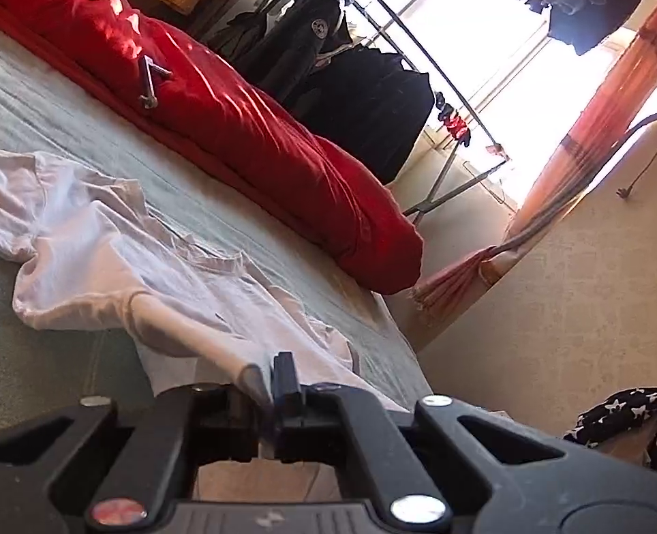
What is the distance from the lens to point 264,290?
0.67 meters

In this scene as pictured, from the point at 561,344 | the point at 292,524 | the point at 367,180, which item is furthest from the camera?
the point at 561,344

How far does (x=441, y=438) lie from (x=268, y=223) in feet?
2.88

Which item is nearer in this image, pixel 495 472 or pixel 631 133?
pixel 495 472

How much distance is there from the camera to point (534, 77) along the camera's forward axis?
281.4 cm

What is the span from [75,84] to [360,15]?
2.04 m

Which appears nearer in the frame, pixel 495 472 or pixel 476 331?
pixel 495 472

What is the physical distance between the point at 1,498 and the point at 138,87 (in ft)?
2.74

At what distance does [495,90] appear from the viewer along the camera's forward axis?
2.99 meters

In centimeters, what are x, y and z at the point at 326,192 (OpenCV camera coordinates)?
(-0.4, -14.9, 101.7)

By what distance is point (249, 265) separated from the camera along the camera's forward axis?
2.215 ft

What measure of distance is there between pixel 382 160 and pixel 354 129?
0.801 feet

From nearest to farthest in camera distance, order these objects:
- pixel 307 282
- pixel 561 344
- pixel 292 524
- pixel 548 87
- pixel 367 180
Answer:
pixel 292 524, pixel 307 282, pixel 367 180, pixel 561 344, pixel 548 87

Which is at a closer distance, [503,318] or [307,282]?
[307,282]

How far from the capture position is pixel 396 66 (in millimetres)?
2248

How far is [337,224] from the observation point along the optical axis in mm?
1066

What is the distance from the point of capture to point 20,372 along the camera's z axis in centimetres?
25.8

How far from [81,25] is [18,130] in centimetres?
34.3

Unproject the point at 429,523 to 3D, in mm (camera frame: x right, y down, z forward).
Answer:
(14, 34, 60)

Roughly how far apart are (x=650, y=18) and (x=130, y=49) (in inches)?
88.62

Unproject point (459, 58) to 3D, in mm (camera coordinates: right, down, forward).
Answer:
(819, -1245, 2838)

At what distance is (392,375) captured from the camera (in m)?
0.85

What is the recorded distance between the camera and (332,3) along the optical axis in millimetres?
1621
